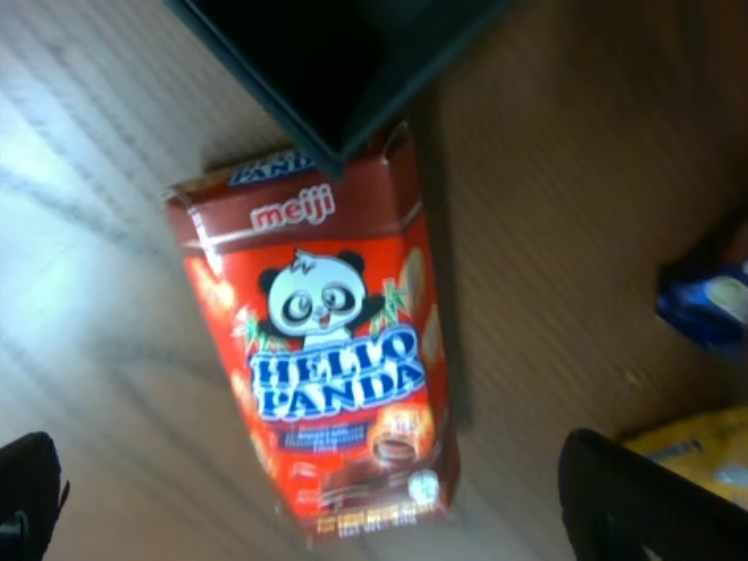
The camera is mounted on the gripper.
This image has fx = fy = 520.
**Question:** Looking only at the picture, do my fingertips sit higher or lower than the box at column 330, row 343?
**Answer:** lower

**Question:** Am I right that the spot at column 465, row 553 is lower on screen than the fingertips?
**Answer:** yes

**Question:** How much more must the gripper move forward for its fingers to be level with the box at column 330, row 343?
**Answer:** 67 mm

